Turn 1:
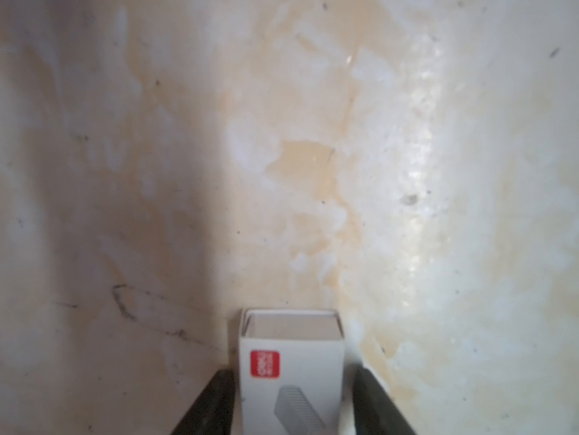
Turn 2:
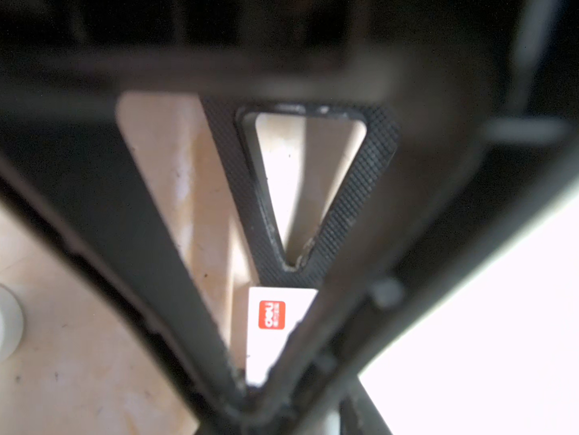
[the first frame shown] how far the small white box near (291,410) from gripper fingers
11 mm
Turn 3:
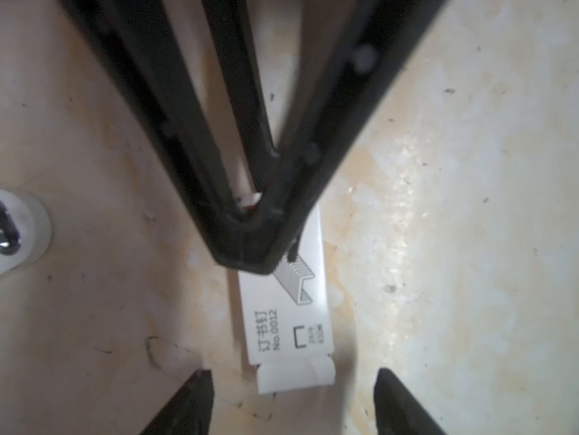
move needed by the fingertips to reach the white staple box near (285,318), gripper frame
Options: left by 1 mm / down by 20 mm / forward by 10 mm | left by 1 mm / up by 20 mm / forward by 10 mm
left by 1 mm / up by 20 mm / forward by 10 mm
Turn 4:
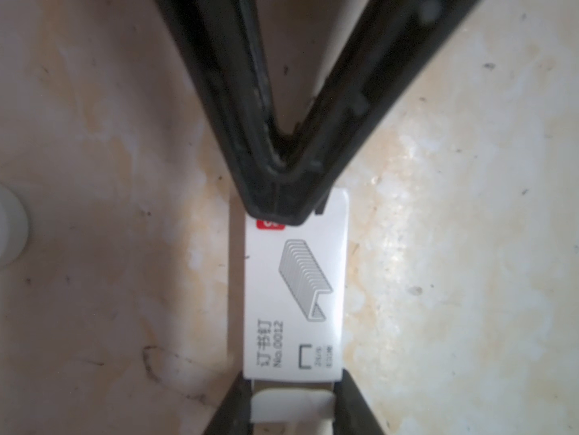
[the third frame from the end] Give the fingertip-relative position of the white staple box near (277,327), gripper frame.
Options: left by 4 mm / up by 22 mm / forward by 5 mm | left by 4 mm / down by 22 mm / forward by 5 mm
left by 4 mm / up by 22 mm / forward by 5 mm
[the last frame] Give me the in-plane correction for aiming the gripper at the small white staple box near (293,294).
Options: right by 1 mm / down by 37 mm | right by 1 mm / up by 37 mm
right by 1 mm / up by 37 mm
